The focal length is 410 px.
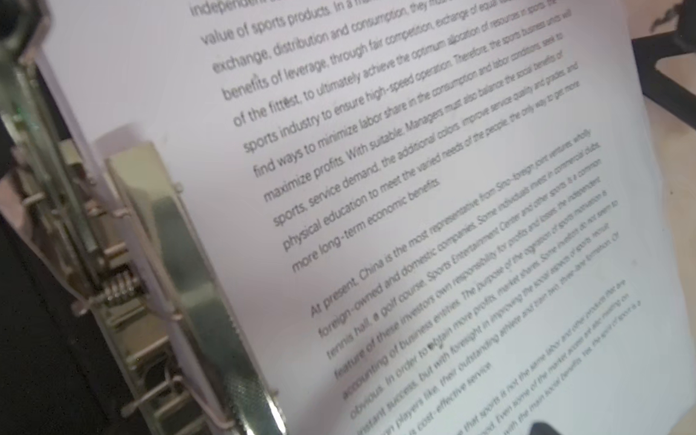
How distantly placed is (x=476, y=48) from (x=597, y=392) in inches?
5.50

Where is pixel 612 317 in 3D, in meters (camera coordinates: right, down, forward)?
(0.112, 0.040, 0.180)

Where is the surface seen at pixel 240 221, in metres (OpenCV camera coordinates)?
(-0.027, 0.001, 0.100)

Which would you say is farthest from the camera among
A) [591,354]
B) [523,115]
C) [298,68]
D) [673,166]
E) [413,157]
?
[673,166]

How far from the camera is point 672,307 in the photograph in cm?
20.7

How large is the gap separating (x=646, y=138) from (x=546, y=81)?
0.073m

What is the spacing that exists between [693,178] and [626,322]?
0.100 metres

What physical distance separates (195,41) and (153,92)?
1.5cm

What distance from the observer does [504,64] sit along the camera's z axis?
14.7cm

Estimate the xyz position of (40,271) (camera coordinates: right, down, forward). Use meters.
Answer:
(-0.067, 0.011, 0.085)

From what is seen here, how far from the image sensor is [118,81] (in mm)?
85

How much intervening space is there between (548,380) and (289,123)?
0.133 metres

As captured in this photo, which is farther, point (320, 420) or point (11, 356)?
point (320, 420)

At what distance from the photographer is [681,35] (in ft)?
0.362

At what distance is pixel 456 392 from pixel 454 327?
0.021m

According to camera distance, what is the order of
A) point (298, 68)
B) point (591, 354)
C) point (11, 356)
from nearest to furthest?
point (11, 356) < point (298, 68) < point (591, 354)

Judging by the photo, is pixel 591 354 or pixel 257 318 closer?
pixel 257 318

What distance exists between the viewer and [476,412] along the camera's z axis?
0.142 metres

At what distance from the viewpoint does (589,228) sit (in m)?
0.172

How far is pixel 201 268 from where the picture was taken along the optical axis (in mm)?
90

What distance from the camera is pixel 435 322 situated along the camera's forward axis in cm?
13.3

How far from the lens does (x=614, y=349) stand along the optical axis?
7.11 inches

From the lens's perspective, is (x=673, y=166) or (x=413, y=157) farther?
(x=673, y=166)
